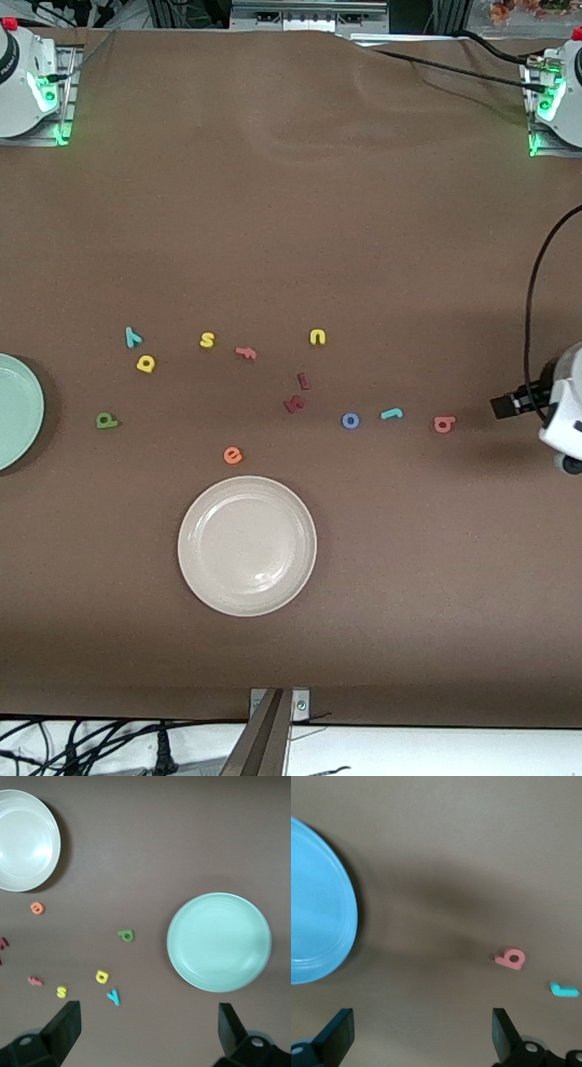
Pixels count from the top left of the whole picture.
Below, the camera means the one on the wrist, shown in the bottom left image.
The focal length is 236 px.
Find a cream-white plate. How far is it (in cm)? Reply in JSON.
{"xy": [15, 839], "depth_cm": 49.4}
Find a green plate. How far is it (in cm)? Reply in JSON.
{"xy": [218, 942], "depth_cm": 48.2}
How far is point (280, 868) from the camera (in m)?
0.456
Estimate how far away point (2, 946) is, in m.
0.531
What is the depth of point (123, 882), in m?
0.488
